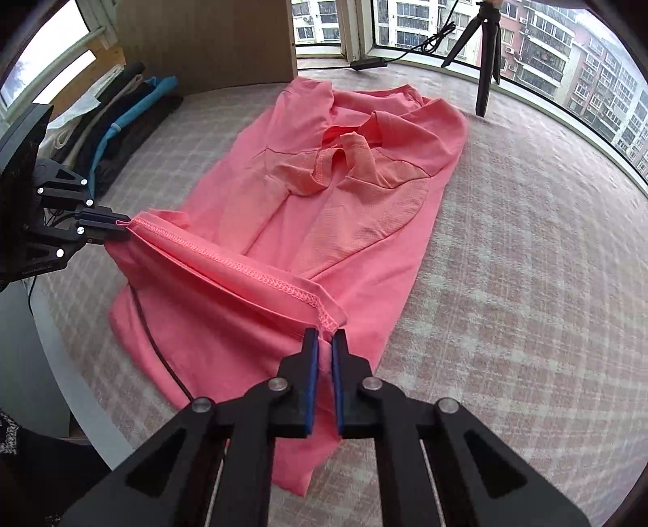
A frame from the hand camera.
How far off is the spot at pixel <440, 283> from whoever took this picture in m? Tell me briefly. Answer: About 0.180 m.
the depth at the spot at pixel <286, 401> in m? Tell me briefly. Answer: 0.069 m from the camera.
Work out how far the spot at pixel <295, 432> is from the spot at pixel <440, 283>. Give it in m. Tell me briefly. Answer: I'd say 0.159 m.
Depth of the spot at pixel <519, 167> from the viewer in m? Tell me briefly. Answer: Roughly 0.219 m from the viewpoint.
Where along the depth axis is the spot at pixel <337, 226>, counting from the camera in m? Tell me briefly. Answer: Its depth is about 0.189 m.
